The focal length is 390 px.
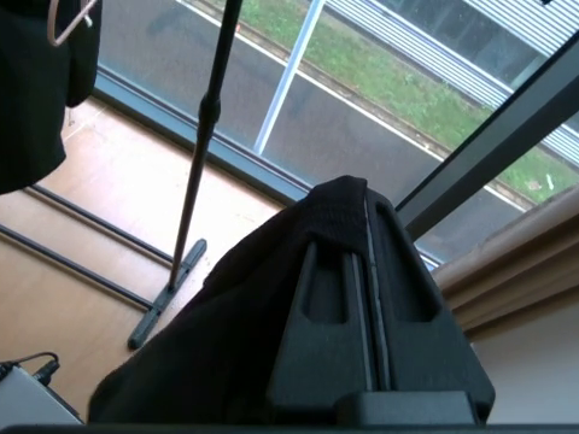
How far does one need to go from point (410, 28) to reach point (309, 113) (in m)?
0.452

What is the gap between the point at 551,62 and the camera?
90.4 centimetres

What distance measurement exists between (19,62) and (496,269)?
1171mm

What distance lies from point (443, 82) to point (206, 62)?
0.809m

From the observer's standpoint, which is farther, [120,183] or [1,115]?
[120,183]

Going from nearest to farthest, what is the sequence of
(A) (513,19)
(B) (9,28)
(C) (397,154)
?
(B) (9,28) → (A) (513,19) → (C) (397,154)

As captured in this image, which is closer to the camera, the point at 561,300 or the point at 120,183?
the point at 561,300

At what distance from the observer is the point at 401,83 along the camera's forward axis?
1.141 m

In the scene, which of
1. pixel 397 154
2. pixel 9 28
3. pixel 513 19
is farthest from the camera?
pixel 397 154

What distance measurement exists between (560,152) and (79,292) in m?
1.510

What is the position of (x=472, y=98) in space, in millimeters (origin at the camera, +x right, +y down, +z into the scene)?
(528, -342, 1078)

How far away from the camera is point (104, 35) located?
1.521m

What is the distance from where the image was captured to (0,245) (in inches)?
50.37

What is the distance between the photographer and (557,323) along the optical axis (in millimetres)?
1045

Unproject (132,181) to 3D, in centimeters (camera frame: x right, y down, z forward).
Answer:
(-58.0, -13.2, 152.1)

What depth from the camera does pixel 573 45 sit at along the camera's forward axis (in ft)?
2.765

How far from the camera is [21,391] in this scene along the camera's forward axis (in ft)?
3.099

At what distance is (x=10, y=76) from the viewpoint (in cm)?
59.9

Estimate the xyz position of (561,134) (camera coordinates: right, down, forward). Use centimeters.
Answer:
(74.8, -22.7, 100.1)

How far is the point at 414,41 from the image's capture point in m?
1.042

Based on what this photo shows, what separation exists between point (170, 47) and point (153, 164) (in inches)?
17.30

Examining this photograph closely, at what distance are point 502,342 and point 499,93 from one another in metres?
0.796

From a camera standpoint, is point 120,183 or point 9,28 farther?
point 120,183
